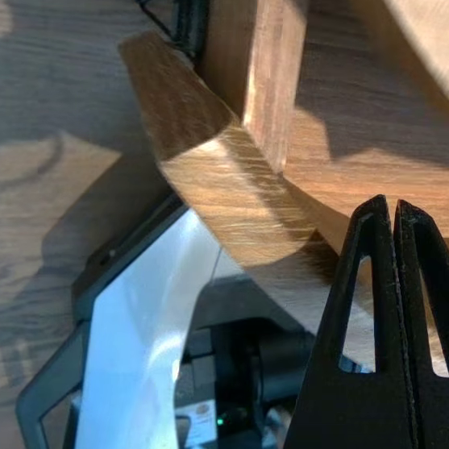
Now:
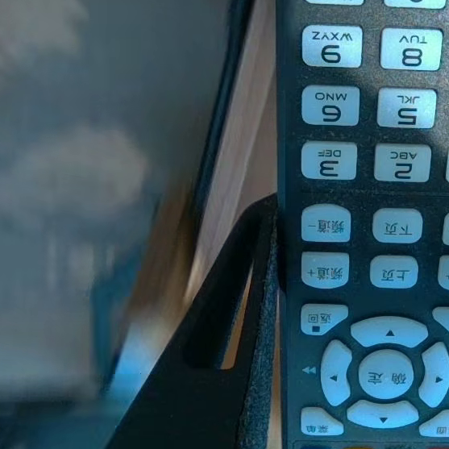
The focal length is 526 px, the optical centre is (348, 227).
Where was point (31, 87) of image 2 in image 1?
out of view
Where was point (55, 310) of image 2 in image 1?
out of view
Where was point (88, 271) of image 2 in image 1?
out of view
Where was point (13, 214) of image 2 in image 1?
out of view
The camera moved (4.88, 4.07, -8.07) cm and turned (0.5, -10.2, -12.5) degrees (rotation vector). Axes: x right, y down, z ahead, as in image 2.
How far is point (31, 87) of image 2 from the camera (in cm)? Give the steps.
Same point in image 1: out of view, so can't triangulate
Depth by eye ≈ 71.9 cm
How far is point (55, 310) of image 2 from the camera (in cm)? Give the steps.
Same point in image 1: out of view, so can't triangulate
Depth by eye ≈ 87.7 cm
